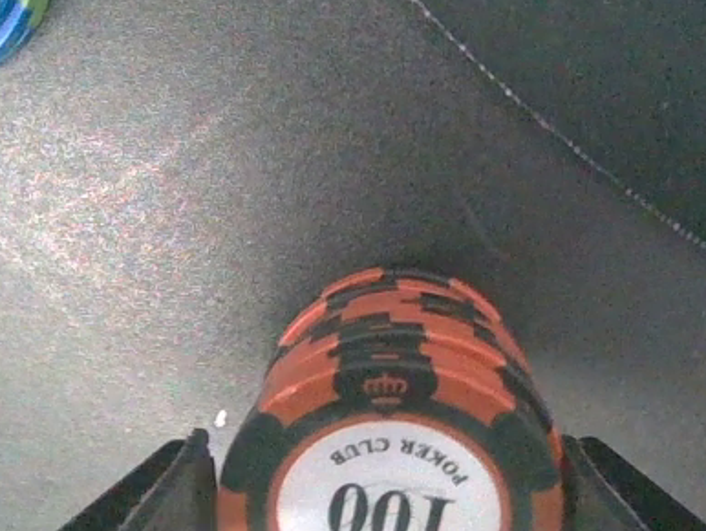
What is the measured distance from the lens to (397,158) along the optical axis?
0.108m

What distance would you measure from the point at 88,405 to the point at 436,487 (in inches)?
2.72

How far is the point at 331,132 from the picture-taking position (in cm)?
10.7

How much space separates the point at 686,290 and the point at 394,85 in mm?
56

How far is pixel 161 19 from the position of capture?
103mm

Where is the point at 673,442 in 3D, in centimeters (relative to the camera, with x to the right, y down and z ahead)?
(5.4, 3.0, 12.1)

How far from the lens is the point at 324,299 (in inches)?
4.24

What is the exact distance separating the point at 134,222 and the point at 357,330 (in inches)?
1.81

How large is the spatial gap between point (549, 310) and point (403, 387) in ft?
0.150

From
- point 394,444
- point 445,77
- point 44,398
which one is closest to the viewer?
point 394,444

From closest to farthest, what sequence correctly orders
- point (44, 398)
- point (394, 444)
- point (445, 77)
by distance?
point (394, 444)
point (445, 77)
point (44, 398)

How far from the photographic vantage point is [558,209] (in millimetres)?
109

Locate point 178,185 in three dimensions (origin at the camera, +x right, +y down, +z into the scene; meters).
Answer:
(-0.027, -0.012, 0.111)

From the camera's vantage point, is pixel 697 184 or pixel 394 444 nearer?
pixel 394 444

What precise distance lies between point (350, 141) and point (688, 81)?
0.050m

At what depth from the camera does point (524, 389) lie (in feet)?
0.268

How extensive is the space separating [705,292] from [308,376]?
0.070m

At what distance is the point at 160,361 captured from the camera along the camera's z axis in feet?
0.395

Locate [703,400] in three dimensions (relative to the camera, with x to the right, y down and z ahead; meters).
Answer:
(0.058, 0.022, 0.118)

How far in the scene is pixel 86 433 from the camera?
0.125m

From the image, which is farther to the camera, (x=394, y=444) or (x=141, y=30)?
(x=141, y=30)

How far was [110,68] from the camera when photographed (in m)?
0.106

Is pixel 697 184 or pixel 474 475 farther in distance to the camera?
pixel 697 184
